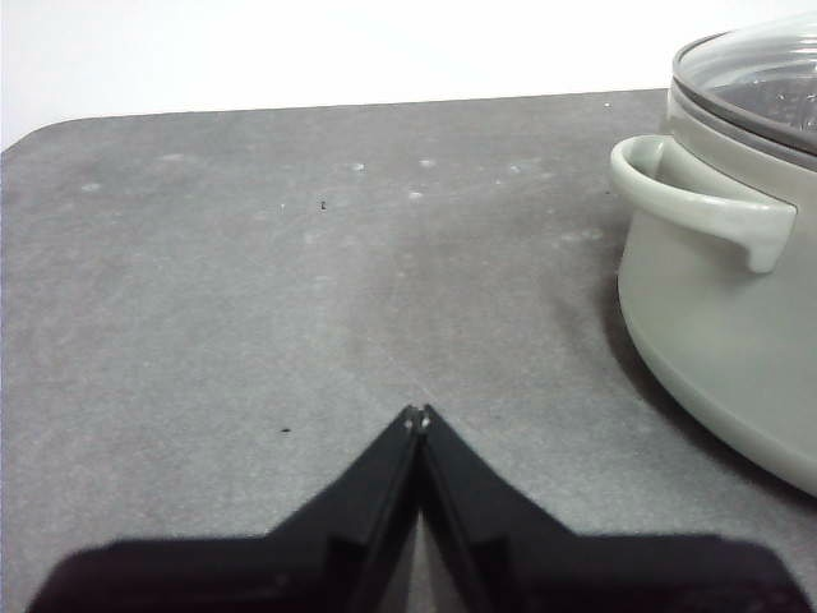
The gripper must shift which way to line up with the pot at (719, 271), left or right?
right
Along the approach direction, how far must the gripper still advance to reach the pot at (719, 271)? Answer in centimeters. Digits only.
8.6
